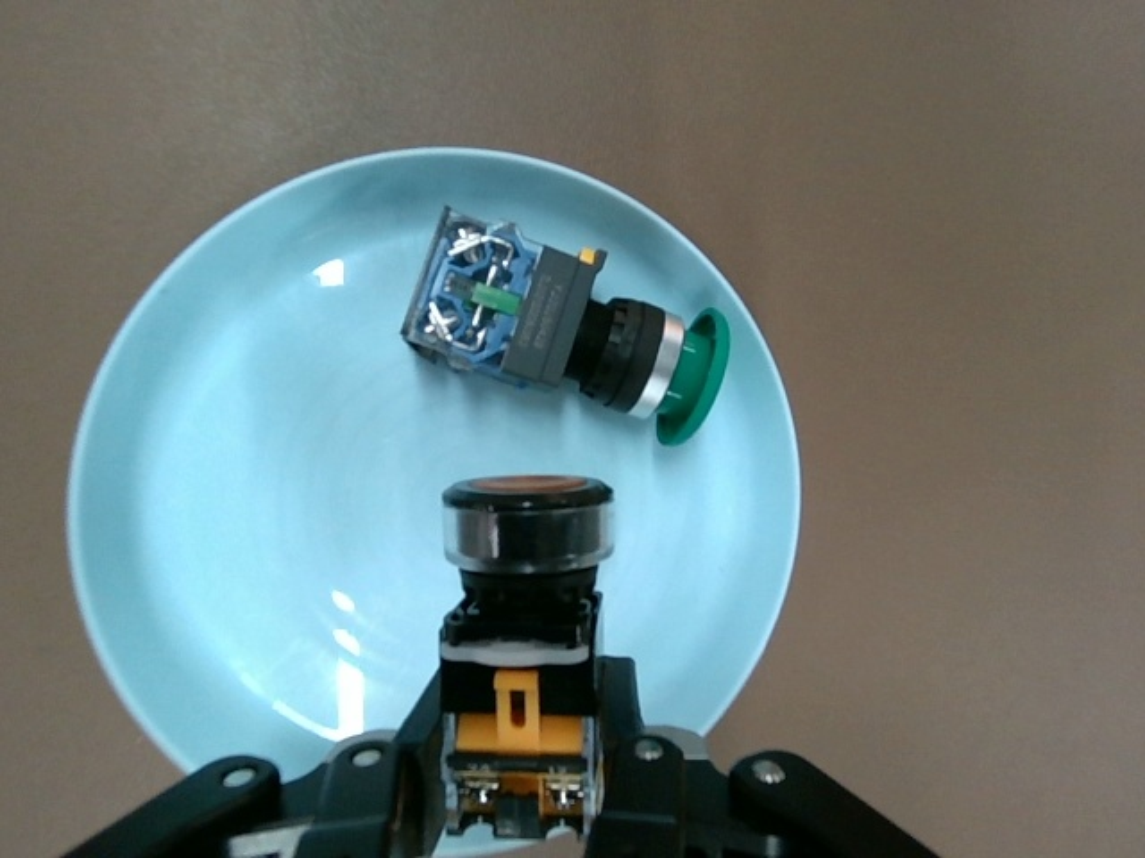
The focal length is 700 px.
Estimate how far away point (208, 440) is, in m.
0.176
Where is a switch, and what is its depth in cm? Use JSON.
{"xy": [530, 519], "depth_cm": 12.7}
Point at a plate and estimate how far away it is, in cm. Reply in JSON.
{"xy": [215, 537], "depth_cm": 17.8}
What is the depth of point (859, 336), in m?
0.215
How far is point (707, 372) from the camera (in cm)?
17.4
